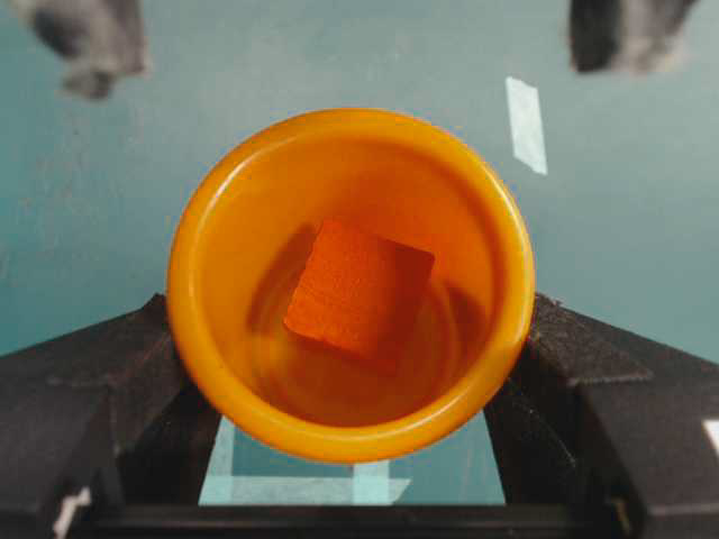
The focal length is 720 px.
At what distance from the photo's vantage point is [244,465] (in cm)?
24.1

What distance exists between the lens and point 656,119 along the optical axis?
28.2 centimetres

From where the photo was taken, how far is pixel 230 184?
0.12m

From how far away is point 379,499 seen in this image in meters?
0.24

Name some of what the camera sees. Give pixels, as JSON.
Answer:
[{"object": "block", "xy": [360, 294]}]

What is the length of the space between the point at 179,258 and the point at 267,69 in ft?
0.65

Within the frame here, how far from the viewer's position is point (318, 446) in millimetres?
99

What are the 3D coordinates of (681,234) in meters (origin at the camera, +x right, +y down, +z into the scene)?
(0.125, -0.012, 0.266)

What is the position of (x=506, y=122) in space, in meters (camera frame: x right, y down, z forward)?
(0.063, -0.056, 0.282)

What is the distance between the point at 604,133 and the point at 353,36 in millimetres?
109

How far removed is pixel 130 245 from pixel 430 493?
140 millimetres

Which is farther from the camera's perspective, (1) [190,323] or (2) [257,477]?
(2) [257,477]

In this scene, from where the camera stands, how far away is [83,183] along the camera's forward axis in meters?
0.28

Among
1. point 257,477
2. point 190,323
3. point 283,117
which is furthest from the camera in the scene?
point 283,117

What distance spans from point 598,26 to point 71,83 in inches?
8.61

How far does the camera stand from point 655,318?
0.836 feet

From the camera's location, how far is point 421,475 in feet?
0.79

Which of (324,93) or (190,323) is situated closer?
(190,323)
